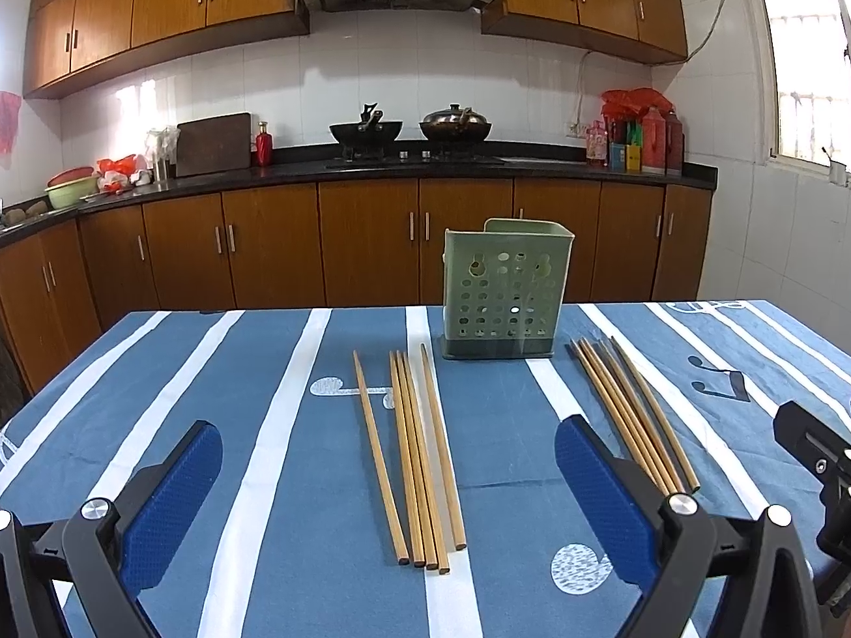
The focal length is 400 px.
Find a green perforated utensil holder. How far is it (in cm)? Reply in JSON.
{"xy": [507, 272], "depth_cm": 39.3}
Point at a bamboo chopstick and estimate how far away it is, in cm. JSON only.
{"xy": [363, 390], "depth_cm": 38.3}
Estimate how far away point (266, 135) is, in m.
1.788
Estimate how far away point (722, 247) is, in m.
1.501
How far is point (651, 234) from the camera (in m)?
1.576
